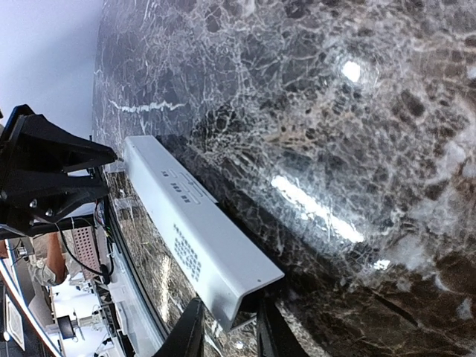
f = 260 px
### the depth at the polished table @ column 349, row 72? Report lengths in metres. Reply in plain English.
The polished table @ column 349, row 72 appears at a camera distance of 0.065 m.

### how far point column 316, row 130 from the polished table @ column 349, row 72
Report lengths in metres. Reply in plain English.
The actual distance between point column 316, row 130 and the polished table @ column 349, row 72 is close to 0.022 m.

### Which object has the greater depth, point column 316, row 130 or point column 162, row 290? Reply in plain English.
Of point column 316, row 130 and point column 162, row 290, the more remote from the camera is point column 162, row 290.

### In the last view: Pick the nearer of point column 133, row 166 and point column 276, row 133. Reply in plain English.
Of point column 133, row 166 and point column 276, row 133, the camera is closer to point column 276, row 133.

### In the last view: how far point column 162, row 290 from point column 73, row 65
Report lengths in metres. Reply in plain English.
The real-world distance between point column 162, row 290 and point column 73, row 65 is approximately 0.585 m.

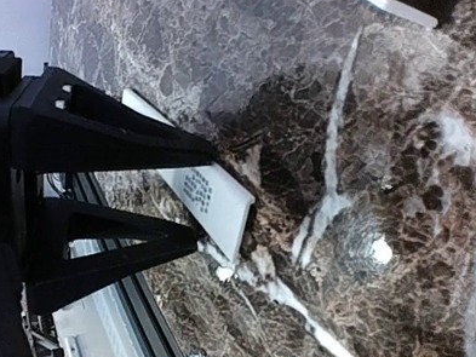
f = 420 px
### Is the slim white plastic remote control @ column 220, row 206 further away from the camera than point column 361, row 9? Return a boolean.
True

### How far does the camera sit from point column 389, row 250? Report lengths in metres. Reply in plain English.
From the viewpoint of this photo, point column 389, row 250 is 0.099 m away.

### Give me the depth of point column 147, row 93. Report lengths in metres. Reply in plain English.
Point column 147, row 93 lies at roughly 0.233 m from the camera.

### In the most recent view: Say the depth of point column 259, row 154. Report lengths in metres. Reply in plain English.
The depth of point column 259, row 154 is 0.145 m.

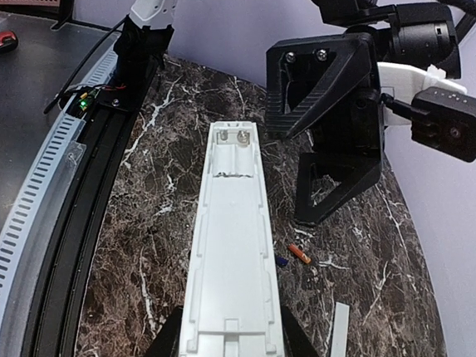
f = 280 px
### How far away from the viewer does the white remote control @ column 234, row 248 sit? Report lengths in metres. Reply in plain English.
The white remote control @ column 234, row 248 appears at a camera distance of 0.095 m.

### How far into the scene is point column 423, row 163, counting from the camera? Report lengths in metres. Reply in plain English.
Point column 423, row 163 sits 0.697 m from the camera.

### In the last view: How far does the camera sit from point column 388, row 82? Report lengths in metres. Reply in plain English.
The z-distance from the camera to point column 388, row 82 is 0.167 m.

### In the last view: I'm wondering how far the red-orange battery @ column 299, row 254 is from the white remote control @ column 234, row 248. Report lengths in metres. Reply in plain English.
The 3D distance between the white remote control @ column 234, row 248 and the red-orange battery @ column 299, row 254 comes to 0.367 m.

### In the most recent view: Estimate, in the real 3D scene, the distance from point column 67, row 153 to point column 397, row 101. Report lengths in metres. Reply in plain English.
The distance of point column 67, row 153 from point column 397, row 101 is about 0.414 m.

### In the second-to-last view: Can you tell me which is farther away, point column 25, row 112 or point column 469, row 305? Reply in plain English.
Comparing point column 469, row 305 and point column 25, row 112, the more distant object is point column 25, row 112.

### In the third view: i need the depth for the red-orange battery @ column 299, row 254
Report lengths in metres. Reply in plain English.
From where the picture was taken, the red-orange battery @ column 299, row 254 is about 0.436 m away.

